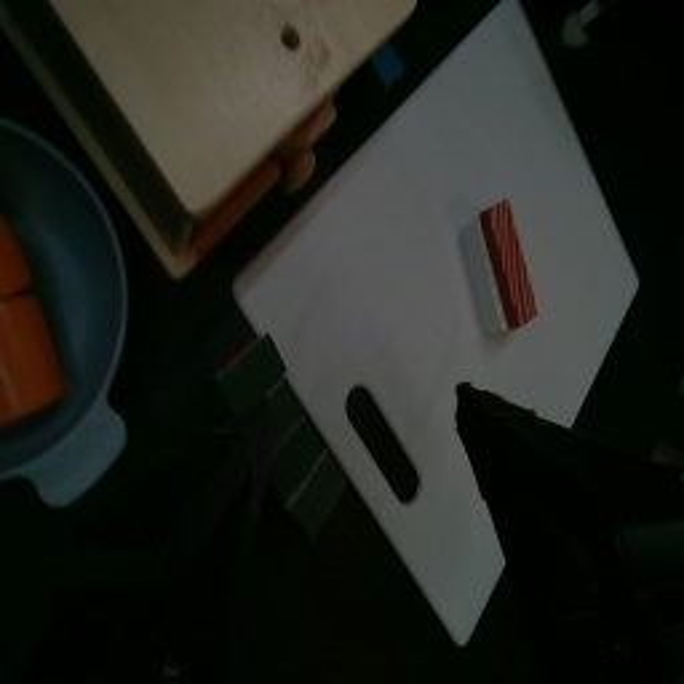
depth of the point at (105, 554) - 71 millimetres
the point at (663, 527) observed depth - 71 millimetres
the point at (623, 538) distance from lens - 71 millimetres
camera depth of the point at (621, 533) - 71 millimetres
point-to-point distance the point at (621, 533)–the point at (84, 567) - 92 millimetres
